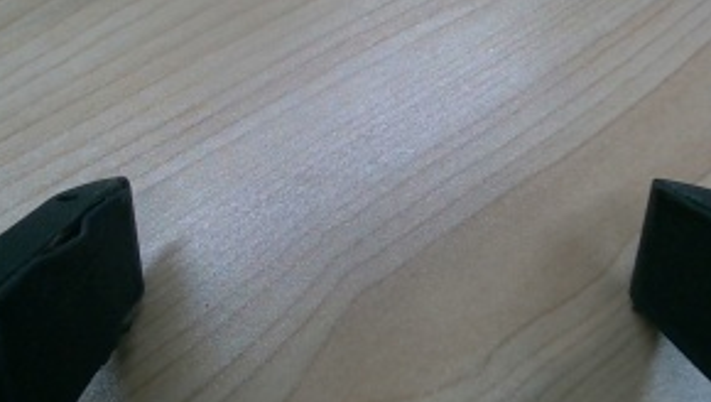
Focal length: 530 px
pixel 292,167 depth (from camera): 11 cm
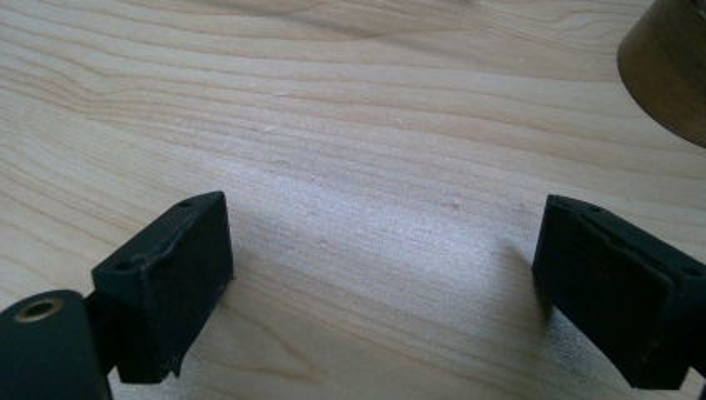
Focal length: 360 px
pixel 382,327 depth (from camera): 9 cm
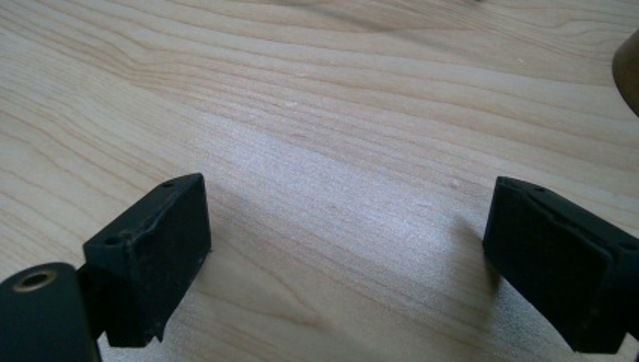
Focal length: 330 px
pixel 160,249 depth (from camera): 7 cm
